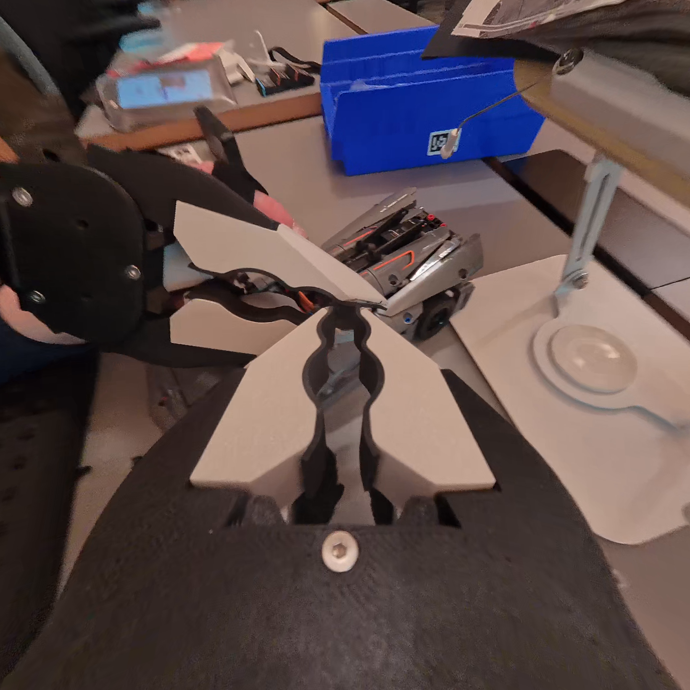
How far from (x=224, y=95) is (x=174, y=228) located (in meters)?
0.556

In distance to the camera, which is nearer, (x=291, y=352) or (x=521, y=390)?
(x=291, y=352)

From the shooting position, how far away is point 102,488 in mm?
228

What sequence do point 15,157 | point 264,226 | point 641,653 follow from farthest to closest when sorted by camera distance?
point 15,157 > point 264,226 > point 641,653

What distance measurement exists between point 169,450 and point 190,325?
0.289 feet

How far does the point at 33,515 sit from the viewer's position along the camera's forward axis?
20.3cm

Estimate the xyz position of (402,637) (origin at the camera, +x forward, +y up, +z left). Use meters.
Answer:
(0.042, -0.039, -0.008)

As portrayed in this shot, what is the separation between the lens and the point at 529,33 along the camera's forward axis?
163mm

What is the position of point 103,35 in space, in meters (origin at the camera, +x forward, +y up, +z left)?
(0.761, 0.785, 0.613)

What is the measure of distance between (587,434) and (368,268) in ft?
0.657

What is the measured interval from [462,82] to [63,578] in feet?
1.859

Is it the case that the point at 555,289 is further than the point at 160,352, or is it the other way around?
the point at 555,289

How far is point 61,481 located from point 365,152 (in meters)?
0.461

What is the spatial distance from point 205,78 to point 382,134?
36.6cm

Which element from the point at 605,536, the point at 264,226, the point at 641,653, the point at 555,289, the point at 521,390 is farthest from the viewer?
the point at 555,289

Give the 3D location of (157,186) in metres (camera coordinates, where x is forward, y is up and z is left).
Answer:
(0.119, 0.063, 0.074)

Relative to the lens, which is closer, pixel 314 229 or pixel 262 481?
pixel 262 481

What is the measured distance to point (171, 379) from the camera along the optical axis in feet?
0.724

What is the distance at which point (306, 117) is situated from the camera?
1.832 feet

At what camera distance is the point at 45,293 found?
12.9cm

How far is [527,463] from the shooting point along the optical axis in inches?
2.68

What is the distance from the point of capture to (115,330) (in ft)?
0.454

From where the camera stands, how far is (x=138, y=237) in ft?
0.404
